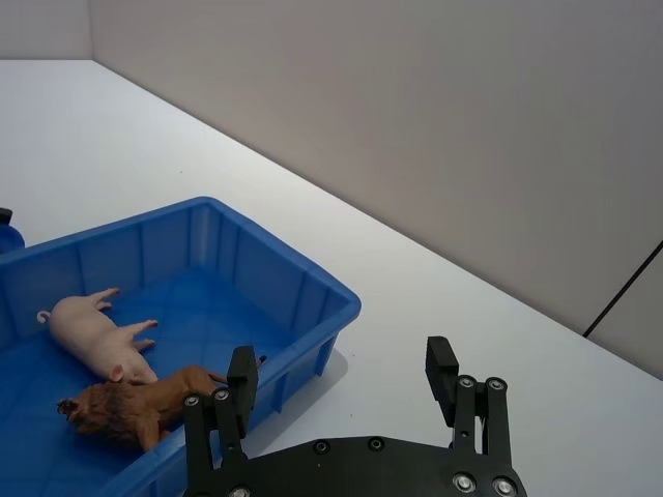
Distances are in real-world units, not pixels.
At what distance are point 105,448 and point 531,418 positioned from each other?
12.35 inches

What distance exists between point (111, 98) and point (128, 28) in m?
0.15

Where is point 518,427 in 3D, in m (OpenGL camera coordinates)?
(0.151, -0.142, -0.323)

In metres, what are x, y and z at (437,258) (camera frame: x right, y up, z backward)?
(0.135, -0.012, -0.506)

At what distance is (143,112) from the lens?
2.170 feet

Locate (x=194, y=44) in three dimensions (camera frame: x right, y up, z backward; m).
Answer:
(-0.214, 0.326, -0.644)

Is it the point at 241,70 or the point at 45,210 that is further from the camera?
the point at 241,70

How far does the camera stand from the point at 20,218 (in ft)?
1.28

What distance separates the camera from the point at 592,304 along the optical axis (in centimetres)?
43.4

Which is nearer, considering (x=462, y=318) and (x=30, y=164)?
(x=462, y=318)

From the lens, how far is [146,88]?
2.465ft

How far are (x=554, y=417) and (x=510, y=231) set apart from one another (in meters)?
0.20

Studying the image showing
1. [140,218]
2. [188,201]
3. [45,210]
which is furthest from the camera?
[45,210]

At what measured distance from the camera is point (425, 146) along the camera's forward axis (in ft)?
1.58

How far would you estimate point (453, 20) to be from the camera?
419 millimetres

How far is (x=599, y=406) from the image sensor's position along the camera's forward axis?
0.36m

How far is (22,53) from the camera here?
0.73 metres

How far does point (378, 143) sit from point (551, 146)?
197 mm

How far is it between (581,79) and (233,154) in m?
0.45

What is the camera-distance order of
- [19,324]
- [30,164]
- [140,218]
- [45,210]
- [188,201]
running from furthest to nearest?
1. [30,164]
2. [45,210]
3. [188,201]
4. [140,218]
5. [19,324]

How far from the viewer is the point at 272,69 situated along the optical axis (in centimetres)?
57.4

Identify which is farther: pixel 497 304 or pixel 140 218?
pixel 497 304

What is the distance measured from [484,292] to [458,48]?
26.8 centimetres
